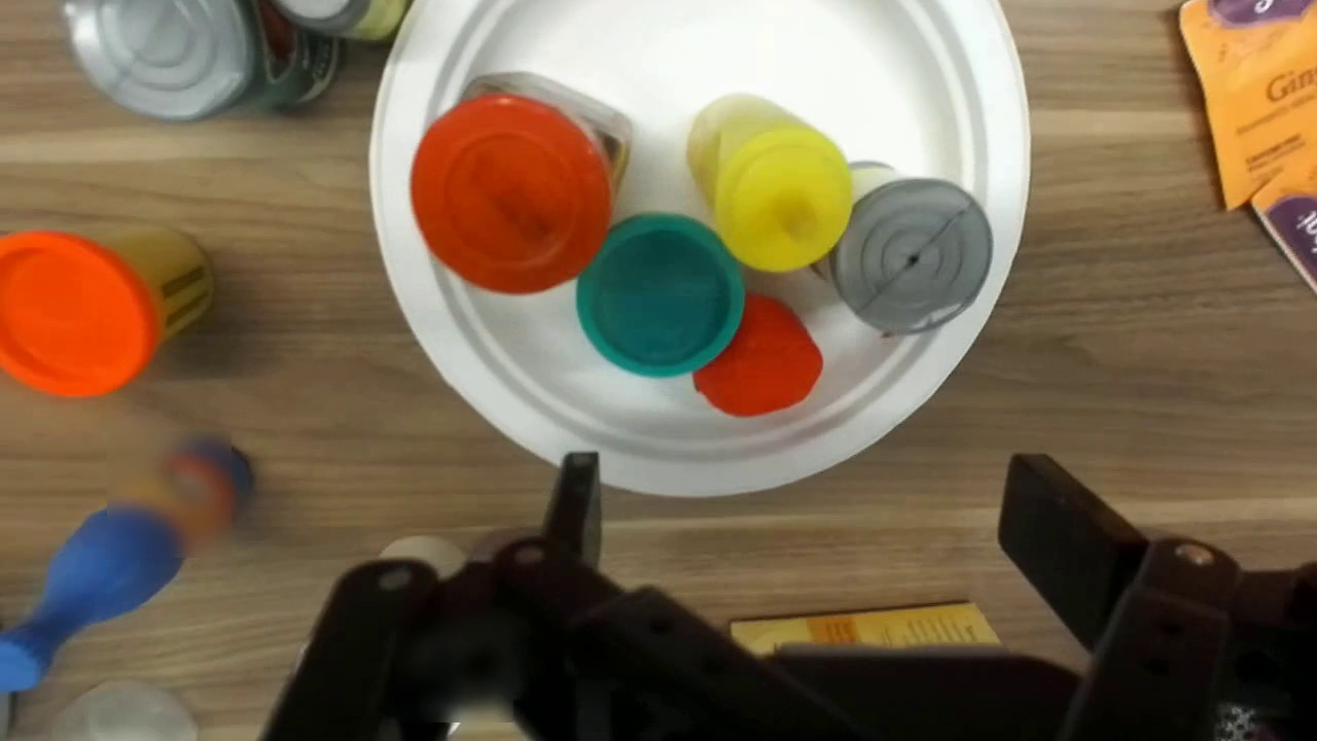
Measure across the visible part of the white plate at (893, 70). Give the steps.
Actual span: about 21.7 cm
Edges: (382, 248), (1017, 248)
Span in the image = 1017 - 382 = 635 px
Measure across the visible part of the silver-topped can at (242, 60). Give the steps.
Actual span: about 7.1 cm
Edges: (78, 60), (340, 60)
Span in the image = 340 - 78 = 262 px
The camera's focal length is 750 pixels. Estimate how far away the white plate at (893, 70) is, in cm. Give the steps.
Distance = focal length * actual span / span in the image = 750 * 21.7 / 635 = 25.6 cm
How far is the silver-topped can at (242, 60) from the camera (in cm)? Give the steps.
Distance = focal length * actual span / span in the image = 750 * 7.1 / 262 = 20.3 cm
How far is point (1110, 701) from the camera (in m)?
0.077
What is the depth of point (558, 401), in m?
0.282
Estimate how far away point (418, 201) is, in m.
0.161
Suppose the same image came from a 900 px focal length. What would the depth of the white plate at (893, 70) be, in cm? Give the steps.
Distance = focal length * actual span / span in the image = 900 * 21.7 / 635 = 30.8 cm
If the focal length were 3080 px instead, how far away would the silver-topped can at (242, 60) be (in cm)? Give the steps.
Distance = focal length * actual span / span in the image = 3080 * 7.1 / 262 = 83.5 cm
